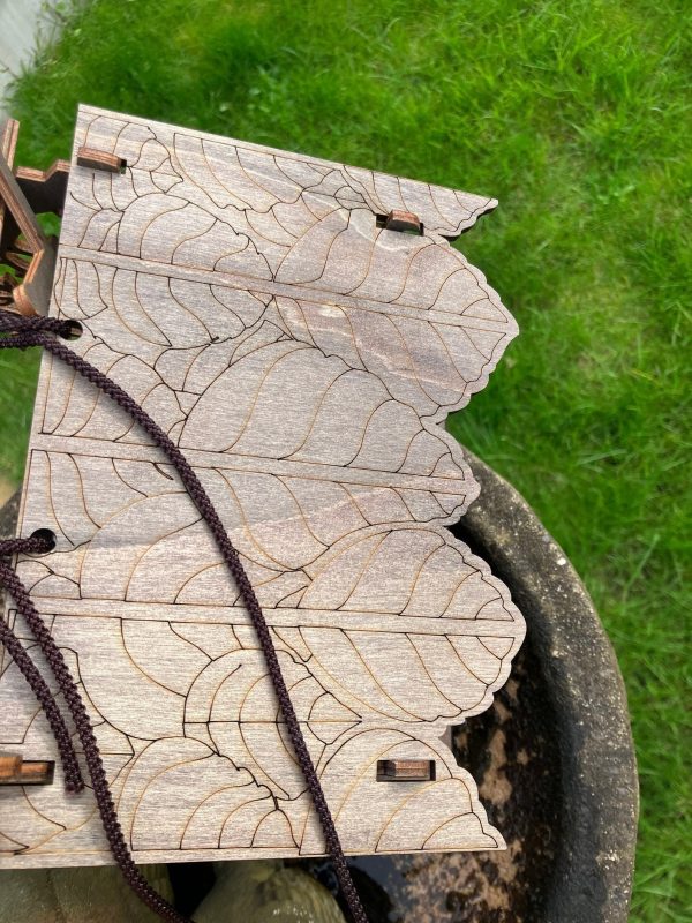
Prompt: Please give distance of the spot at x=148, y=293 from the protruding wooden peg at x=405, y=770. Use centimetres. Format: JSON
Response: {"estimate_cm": 19.5}

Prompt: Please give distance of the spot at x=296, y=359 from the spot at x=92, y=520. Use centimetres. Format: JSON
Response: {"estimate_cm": 9.6}

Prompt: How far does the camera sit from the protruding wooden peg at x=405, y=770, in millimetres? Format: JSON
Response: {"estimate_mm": 351}

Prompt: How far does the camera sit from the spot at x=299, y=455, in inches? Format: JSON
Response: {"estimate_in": 14.4}

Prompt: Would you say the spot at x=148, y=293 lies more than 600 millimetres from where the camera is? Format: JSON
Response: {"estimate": false}

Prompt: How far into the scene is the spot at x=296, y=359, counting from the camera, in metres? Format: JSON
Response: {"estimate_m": 0.374}

